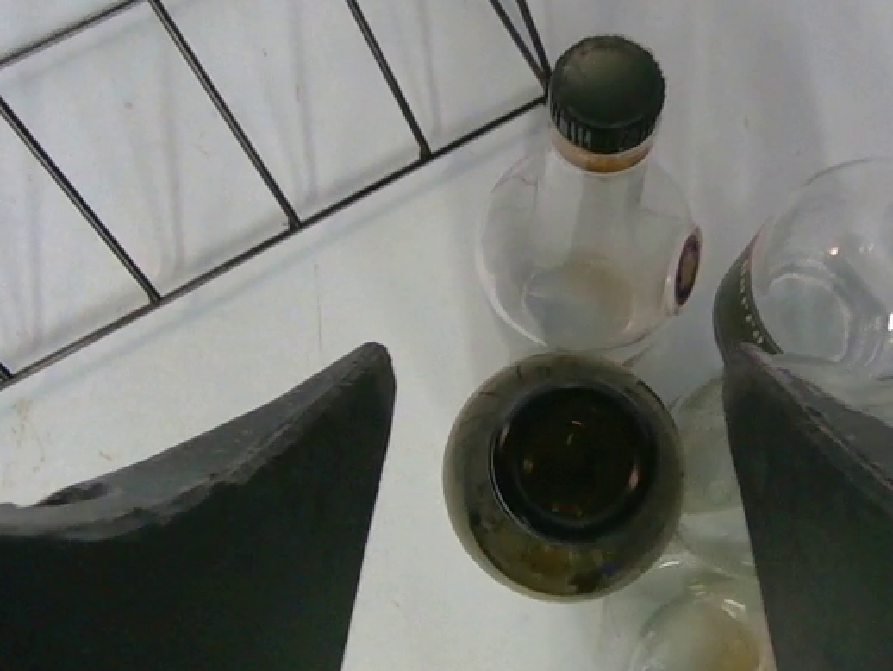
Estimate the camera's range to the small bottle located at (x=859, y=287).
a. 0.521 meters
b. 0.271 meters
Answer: b
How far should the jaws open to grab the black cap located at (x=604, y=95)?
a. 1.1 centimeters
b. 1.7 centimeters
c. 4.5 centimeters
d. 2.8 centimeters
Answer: d
